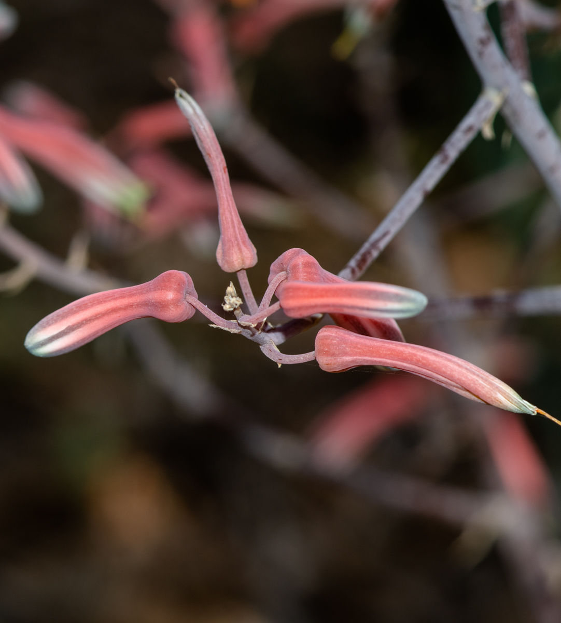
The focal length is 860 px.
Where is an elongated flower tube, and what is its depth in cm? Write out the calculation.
Position in the image: (416, 363)
Endpoints: (315, 339), (539, 411)
Span in the image = sqrt((539 - 315)^2 + (411 - 339)^2) = 235 px
Actual span: about 2.8 cm
Distance from the camera = focal length * actual span / span in the image = 860 * 2.8 / 235 = 10.2 cm
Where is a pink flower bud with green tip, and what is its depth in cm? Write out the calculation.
Position in the image: (227, 211)
Endpoints: (184, 91), (242, 269)
Span in the image = sqrt((242 - 184)^2 + (269 - 91)^2) = 187 px
Actual span: about 2.3 cm
Distance from the camera = focal length * actual span / span in the image = 860 * 2.3 / 187 = 10.6 cm
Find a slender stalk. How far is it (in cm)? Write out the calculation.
Position in the image: (423, 184)
Endpoints: (348, 279), (495, 92)
Span in the image = sqrt((495 - 348)^2 + (279 - 92)^2) = 238 px
Actual span: about 3.4 cm
Distance from the camera = focal length * actual span / span in the image = 860 * 3.4 / 238 = 12.3 cm
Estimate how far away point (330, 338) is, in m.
0.106
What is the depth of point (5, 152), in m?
0.165
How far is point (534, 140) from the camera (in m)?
0.132
